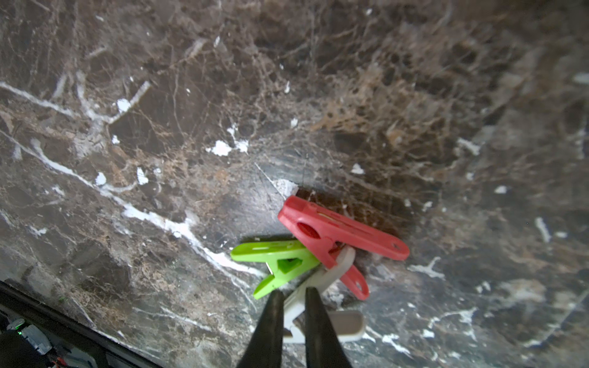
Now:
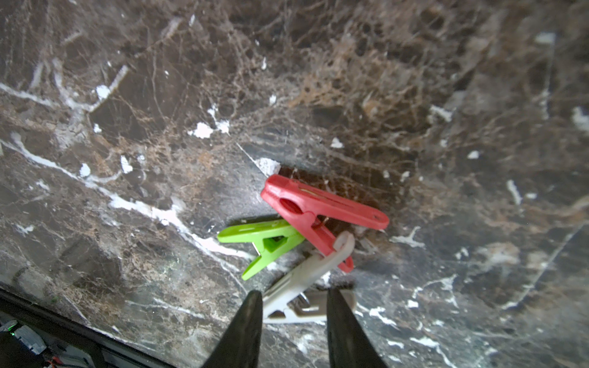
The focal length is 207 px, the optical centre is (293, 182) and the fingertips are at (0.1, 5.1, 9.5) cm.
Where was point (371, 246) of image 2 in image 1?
[388, 273]
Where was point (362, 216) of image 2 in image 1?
[381, 246]
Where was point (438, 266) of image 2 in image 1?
[457, 298]
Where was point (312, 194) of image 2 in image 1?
[330, 219]
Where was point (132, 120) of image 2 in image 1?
[151, 133]
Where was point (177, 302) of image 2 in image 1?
[184, 313]
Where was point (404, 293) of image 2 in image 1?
[420, 322]
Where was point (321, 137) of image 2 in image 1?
[342, 162]
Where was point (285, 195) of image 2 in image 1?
[303, 219]
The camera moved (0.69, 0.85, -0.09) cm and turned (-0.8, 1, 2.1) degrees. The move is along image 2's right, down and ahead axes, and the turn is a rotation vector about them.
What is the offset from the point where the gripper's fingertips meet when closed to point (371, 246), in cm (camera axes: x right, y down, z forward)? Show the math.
Same point in image 1: (388, 273)
Lens distortion: small
With the camera's turn undone = (388, 273) rotated by (0.8, -1, -2.1) degrees = (386, 265)
Parallax in y = 265 - 246 = 19 px
Pixels from centre = 265 - 182 = 83 px
Depth = (focal length * move down - pixels from centre * move ahead) / parallax = (207 * 0.85 - 83 * (-0.09)) / 19 = (175.95 - (-7.47)) / 19 = 183.42 / 19 = 9.7 cm
Right of the camera ≈ 3.6 cm
Down from the camera ≈ 2.8 cm
Offset = (right, down, depth) - fingertips = (3.6, 2.8, 9.7) - (0.1, 5.1, 9.5) = (3.5, -2.3, 0.2) cm
Is that point where the fingertips would close? no
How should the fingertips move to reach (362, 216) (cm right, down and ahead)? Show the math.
Same point in image 1: (381, 246)
Lens distortion: small
With the camera's turn undone = (381, 246) rotated by (0.8, -1, -2.1) degrees = (379, 239)
Parallax in y = 239 - 216 = 23 px
Pixels from centre = 239 - 182 = 57 px
Depth = (focal length * move down - pixels from centre * move ahead) / parallax = (207 * 0.85 - 57 * (-0.09)) / 23 = (175.95 - (-5.13)) / 23 = 181.08 / 23 = 7.9 cm
Right of the camera = (x - centre x) * depth / focal length = (362 - 293) * 7.9 / 207 = 2.6 cm
Down from the camera = (y - centre y) * depth / focal length = (216 - 182) * 7.9 / 207 = 1.3 cm
Offset = (right, down, depth) - fingertips = (2.6, 1.3, 7.9) - (0.1, 5.1, 9.5) = (2.5, -3.8, -1.6) cm
Is that point where the fingertips would close? no
